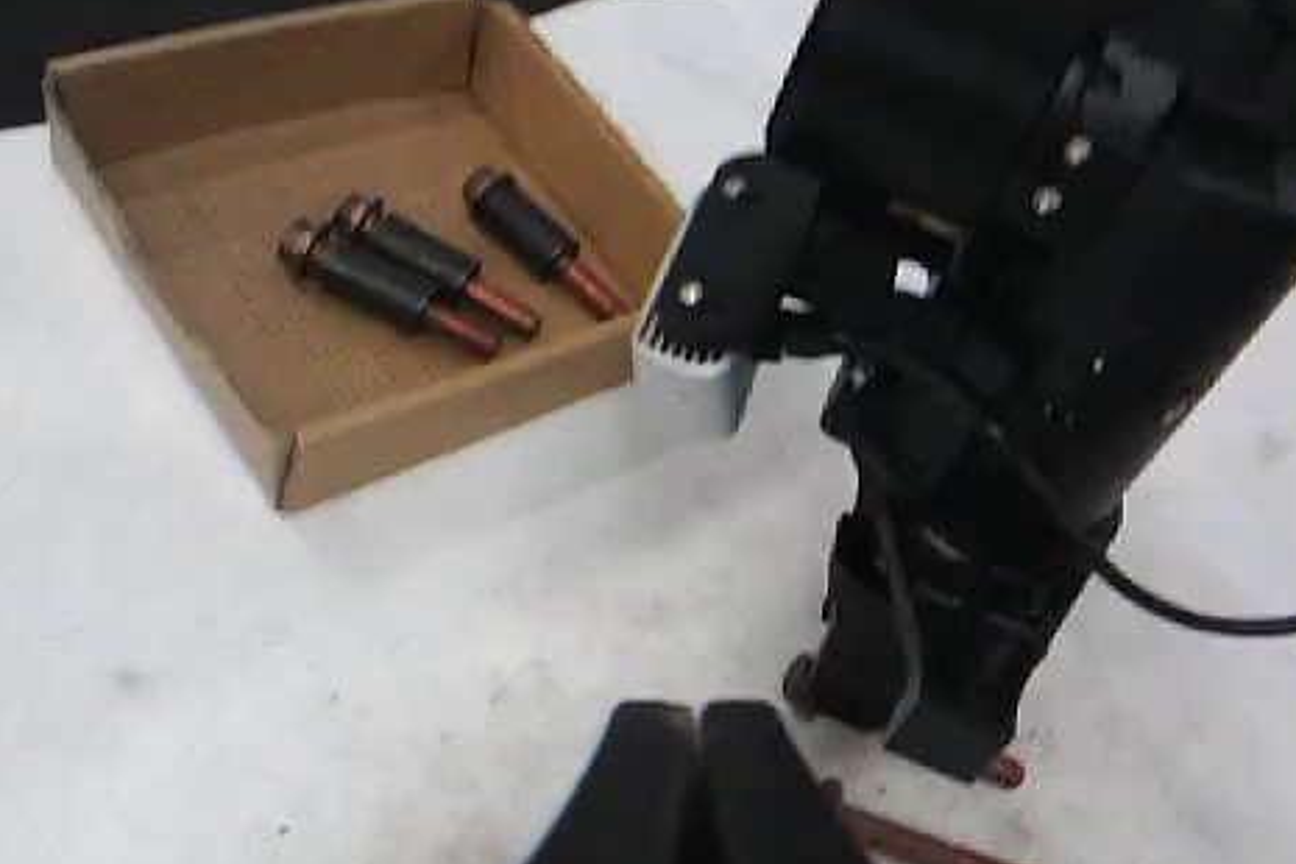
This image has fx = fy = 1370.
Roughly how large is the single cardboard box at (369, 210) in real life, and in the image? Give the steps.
Real span ≈ 16.7 cm
Endpoints: (143, 300), (609, 115)
Apparent span = √((609 − 143)² + (300 − 115)²) = 501 px
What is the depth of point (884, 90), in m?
0.260
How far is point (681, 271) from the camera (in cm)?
28.5
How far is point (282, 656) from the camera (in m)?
0.364
